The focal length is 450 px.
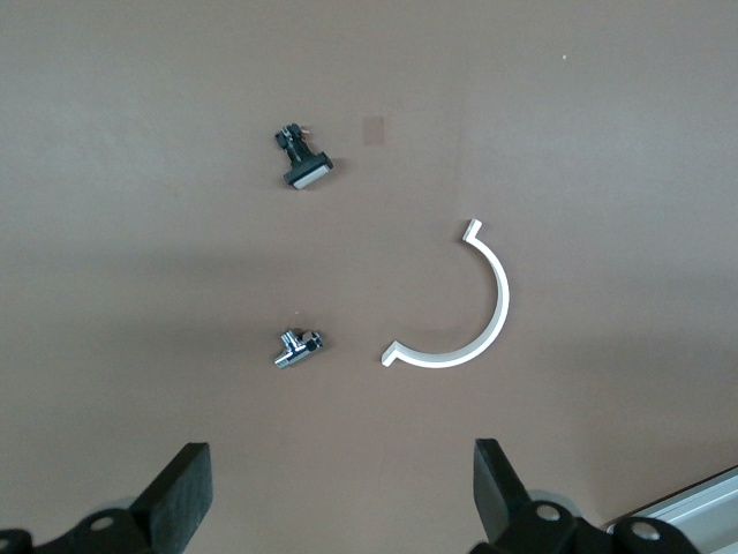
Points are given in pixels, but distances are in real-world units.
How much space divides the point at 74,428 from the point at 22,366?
10.0 centimetres

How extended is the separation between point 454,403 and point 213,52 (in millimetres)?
483

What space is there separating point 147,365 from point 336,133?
36.1cm

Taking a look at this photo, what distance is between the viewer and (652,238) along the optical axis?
0.499m

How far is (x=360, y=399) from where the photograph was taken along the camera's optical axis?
0.546m

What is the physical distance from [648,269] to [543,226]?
0.132 metres

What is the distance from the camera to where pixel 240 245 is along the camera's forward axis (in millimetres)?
516

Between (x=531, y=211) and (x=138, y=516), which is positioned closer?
(x=138, y=516)

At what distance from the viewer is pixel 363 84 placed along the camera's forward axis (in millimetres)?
479

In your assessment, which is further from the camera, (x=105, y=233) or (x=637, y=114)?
(x=105, y=233)

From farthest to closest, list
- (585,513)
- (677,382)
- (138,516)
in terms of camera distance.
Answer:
(585,513)
(677,382)
(138,516)

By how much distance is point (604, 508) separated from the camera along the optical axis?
562 mm

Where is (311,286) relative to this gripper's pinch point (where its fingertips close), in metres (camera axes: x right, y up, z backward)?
(-0.060, 0.057, -0.358)

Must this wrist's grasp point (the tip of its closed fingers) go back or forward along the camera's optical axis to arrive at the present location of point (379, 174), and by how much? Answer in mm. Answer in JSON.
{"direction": "forward", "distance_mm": 332}

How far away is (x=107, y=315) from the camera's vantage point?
0.536 meters

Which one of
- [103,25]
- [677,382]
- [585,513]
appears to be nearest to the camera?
[103,25]

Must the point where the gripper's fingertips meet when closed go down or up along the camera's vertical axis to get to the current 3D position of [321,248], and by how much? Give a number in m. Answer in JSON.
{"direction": "up", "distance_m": 0.100}

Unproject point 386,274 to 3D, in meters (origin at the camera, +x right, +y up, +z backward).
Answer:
(0.016, 0.009, -0.517)

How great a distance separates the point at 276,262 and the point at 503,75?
322 mm

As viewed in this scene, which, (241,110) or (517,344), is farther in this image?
(517,344)

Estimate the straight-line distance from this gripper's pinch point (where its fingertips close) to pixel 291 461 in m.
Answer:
0.442

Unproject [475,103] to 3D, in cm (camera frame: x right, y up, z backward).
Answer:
(11.1, 19.2, -47.9)

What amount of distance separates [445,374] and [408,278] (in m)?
0.125

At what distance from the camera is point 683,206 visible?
492 mm

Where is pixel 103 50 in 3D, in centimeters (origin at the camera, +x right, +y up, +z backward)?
(-29.2, 25.1, -48.1)

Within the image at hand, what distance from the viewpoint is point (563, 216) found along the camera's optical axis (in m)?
0.498

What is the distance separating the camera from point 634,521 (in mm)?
101
